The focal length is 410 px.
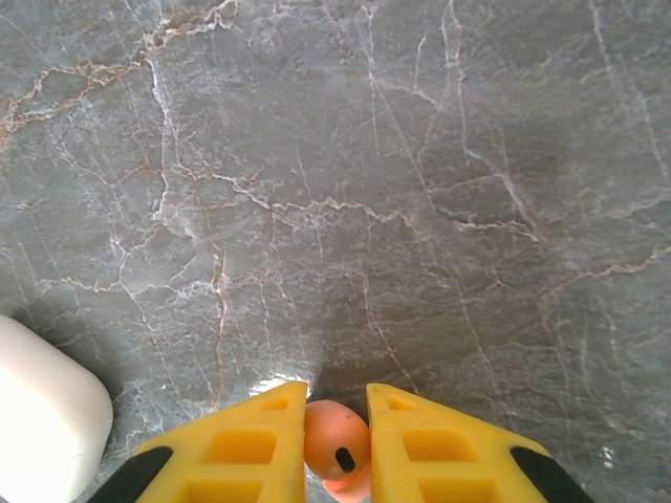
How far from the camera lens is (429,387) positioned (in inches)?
3.57

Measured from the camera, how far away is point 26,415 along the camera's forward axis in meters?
0.108

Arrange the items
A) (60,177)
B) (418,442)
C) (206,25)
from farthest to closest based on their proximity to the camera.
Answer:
(60,177)
(206,25)
(418,442)

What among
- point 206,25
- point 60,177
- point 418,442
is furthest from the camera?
point 60,177

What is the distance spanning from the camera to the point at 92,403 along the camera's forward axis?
112 mm

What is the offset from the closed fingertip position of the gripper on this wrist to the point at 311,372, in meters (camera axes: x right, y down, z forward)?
(-0.007, -0.005, 0.006)

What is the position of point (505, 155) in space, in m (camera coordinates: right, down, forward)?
(0.032, -0.018, 0.078)

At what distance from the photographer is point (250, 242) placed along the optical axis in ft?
0.325

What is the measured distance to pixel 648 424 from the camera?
7.8cm

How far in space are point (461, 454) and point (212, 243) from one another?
0.072 metres

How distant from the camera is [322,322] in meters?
0.096

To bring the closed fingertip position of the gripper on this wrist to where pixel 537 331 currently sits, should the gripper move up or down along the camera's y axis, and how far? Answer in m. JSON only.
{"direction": "up", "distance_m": 0.018}

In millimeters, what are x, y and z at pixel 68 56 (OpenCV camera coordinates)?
(-71, -51, 107)

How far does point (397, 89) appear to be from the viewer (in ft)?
0.271

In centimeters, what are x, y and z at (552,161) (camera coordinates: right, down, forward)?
(4.0, -1.6, 7.6)

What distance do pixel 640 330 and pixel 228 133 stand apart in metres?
0.095

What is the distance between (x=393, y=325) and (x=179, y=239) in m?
0.058

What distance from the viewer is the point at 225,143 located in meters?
0.097

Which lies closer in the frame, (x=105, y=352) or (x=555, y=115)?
(x=555, y=115)

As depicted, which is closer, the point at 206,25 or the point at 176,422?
the point at 206,25

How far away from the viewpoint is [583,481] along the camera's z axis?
83 millimetres

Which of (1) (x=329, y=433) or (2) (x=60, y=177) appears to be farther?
(2) (x=60, y=177)

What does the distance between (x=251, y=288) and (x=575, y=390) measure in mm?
74

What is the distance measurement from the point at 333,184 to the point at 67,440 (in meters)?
0.098

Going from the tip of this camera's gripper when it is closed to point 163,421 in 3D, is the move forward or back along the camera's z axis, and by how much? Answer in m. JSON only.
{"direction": "forward", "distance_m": 0.024}

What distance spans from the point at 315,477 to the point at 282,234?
0.205 feet

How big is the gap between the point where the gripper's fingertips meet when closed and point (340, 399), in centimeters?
0.5
